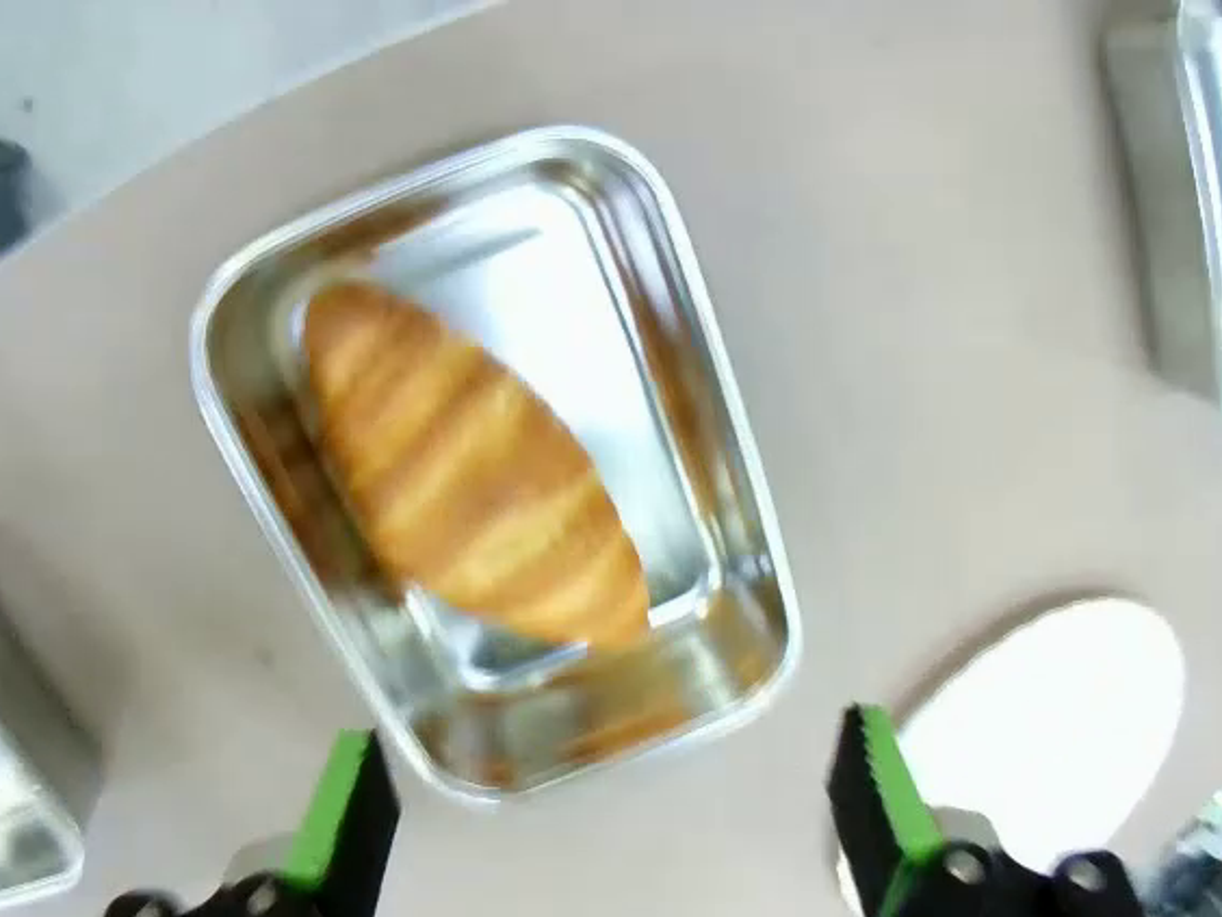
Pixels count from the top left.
- width of the bread in scene: 67 mm
- real length of the bread: 129 mm
- range to the bread: 213 mm
